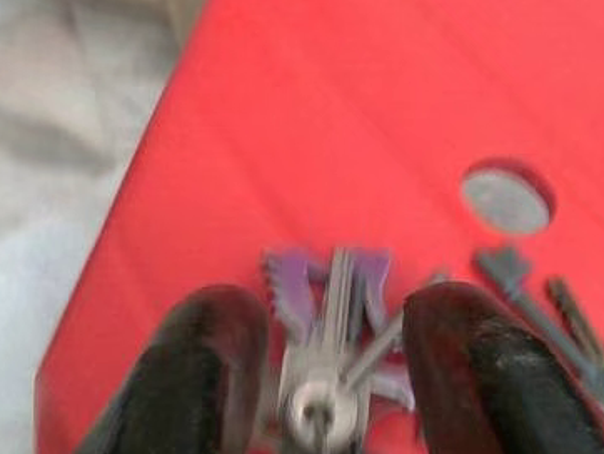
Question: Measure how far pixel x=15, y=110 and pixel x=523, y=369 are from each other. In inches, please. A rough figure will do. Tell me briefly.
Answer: Going straight from pixel x=15, y=110 to pixel x=523, y=369 covers 34 in.

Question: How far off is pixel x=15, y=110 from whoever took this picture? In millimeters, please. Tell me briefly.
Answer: Pixel x=15, y=110 has a depth from the camera of 832 mm.

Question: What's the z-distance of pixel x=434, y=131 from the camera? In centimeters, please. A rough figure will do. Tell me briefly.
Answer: Measured from the camera, pixel x=434, y=131 is 24 cm away.

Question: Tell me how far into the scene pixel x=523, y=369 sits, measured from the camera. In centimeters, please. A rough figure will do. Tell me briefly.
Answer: The estimated depth of pixel x=523, y=369 from the camera is 7 cm.

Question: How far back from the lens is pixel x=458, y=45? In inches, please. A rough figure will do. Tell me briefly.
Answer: Pixel x=458, y=45 has a depth from the camera of 10 in.

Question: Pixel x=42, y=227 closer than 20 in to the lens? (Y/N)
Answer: N

